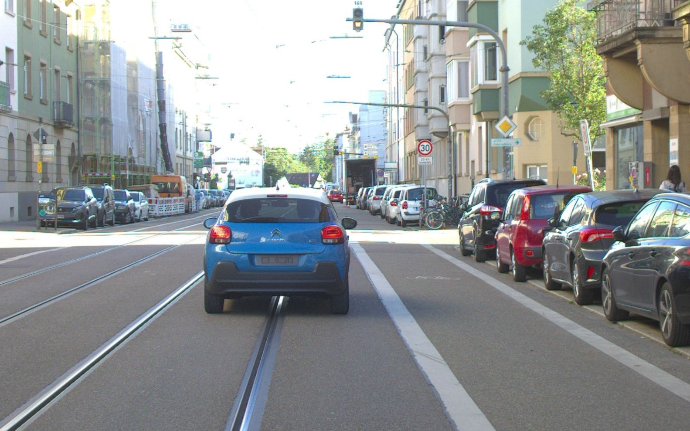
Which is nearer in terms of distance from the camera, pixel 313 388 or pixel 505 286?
pixel 313 388

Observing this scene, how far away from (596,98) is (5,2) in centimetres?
2438

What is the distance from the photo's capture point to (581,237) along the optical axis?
65.6 ft

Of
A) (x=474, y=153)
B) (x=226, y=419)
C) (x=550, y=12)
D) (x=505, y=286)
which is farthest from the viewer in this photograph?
(x=474, y=153)

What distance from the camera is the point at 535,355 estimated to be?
13.8m

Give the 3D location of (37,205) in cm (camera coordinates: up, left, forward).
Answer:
(46, 1345, 6516)

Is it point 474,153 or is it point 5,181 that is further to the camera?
point 474,153

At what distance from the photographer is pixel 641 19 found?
30.2m

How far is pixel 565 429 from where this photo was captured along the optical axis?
9.63 metres

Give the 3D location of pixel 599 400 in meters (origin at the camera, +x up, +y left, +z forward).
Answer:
(-1.35, -1.87, 11.00)

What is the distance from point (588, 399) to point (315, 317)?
6398 mm

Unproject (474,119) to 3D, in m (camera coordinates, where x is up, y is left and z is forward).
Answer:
(4.42, -5.99, 69.28)

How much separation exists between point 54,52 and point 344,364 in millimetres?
59050

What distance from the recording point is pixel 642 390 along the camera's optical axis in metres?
11.6

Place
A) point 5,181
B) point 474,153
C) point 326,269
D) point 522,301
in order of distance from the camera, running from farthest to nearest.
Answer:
point 474,153 → point 5,181 → point 522,301 → point 326,269

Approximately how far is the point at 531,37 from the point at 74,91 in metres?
30.0

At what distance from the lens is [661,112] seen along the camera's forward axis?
30.6 m

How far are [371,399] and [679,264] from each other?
4825 mm

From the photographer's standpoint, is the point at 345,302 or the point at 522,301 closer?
the point at 345,302

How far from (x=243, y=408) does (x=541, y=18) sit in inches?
1705

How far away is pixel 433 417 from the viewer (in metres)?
9.84

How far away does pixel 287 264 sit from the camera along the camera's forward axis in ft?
53.9

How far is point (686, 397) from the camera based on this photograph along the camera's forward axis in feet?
36.8
